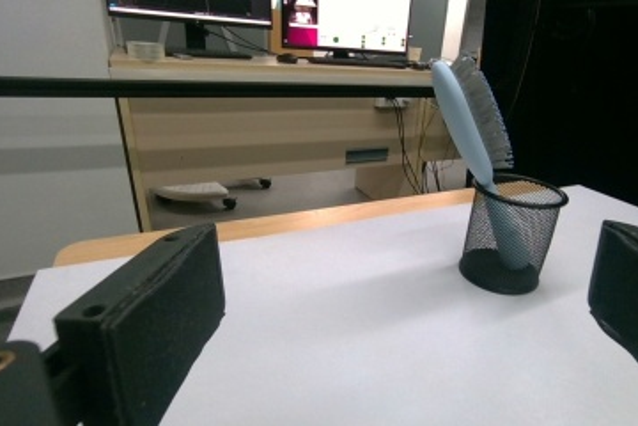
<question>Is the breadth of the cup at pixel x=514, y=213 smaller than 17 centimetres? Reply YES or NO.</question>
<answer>YES</answer>
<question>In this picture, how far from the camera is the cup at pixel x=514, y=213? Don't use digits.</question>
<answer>thirty-four centimetres</answer>
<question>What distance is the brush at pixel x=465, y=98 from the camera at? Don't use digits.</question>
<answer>thirty-one centimetres</answer>
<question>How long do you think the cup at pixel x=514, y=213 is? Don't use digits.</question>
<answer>thirteen centimetres</answer>
